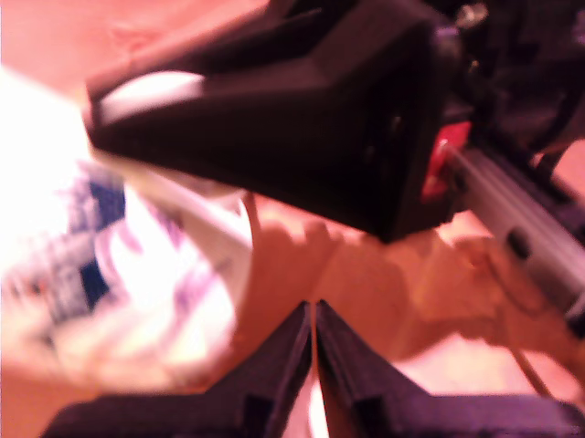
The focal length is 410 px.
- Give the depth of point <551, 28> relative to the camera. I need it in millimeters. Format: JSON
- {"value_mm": 114}
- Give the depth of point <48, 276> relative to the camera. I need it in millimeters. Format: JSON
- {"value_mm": 95}
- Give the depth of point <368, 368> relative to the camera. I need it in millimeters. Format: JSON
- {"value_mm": 88}
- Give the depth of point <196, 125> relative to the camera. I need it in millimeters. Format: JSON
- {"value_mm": 103}
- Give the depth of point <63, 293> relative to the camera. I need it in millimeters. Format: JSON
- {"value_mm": 98}
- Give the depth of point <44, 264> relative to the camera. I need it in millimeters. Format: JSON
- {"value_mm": 94}
